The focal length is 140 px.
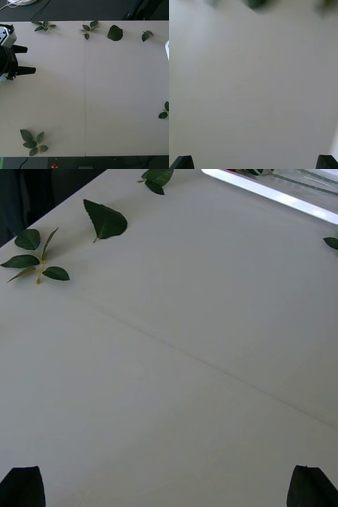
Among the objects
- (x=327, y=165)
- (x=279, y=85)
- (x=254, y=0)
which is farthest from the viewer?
(x=254, y=0)

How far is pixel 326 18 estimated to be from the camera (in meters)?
0.297

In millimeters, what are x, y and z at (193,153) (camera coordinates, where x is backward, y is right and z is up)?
(-371, -168, -193)

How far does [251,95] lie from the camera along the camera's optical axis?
33.2 cm

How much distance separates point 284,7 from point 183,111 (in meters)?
0.400

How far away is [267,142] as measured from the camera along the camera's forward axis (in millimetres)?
295

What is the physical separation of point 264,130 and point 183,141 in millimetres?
255

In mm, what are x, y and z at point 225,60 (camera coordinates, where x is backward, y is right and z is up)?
(-385, -76, 65)

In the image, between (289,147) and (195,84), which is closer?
(289,147)

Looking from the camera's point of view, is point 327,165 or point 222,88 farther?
point 222,88

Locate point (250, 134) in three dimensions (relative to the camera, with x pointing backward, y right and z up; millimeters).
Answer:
(-314, -8, -115)

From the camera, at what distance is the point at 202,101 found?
39.3 centimetres

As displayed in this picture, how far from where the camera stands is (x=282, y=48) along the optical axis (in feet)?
1.063

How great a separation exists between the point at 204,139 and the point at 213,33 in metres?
0.309

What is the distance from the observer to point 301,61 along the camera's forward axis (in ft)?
0.984

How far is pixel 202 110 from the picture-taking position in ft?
1.268

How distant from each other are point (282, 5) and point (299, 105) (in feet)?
0.806

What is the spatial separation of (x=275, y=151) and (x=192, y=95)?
0.929ft

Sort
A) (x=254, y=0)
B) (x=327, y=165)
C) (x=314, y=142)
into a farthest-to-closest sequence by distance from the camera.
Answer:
(x=254, y=0)
(x=314, y=142)
(x=327, y=165)

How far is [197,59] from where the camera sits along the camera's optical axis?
0.431 m

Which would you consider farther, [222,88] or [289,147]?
[222,88]

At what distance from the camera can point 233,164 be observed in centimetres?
31.7

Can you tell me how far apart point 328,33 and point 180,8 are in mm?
512
